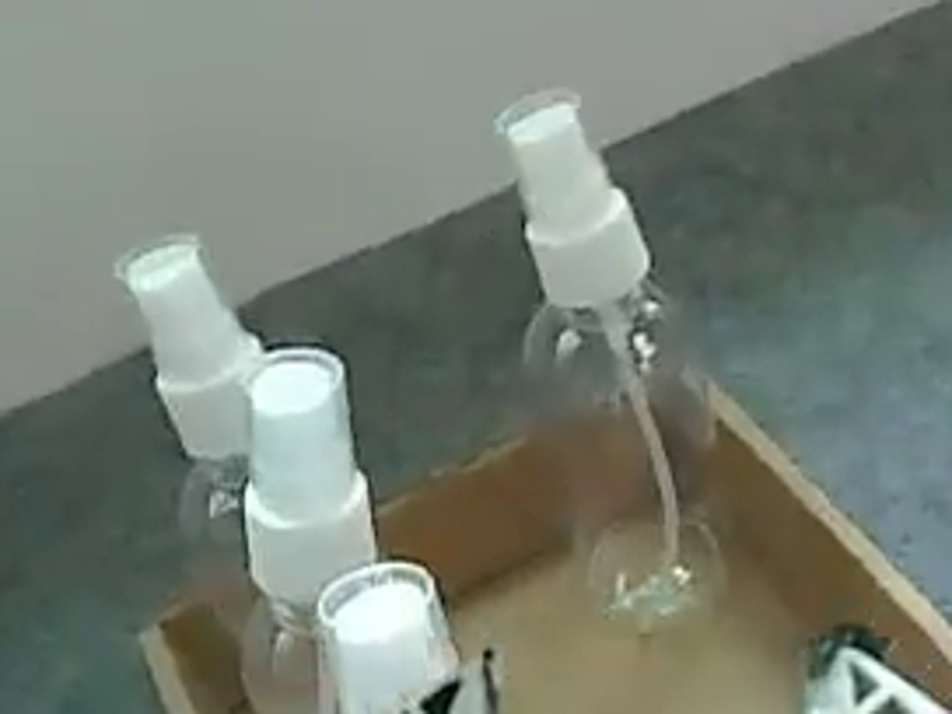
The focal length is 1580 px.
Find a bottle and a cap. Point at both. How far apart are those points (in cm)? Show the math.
Bottle: pixel (621, 390), depth ≈ 34.5 cm
Cap: pixel (582, 232), depth ≈ 31.6 cm
Gap across the image ≈ 3.1 cm
Depth gap = 34.5 - 31.6 = 2.9 cm
Distance = √(gap across the image² + depth gap²) = √(3.1² + 2.9²) = 4.2 cm
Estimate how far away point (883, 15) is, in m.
0.576
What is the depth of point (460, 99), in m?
0.514
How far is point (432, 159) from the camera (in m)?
0.522
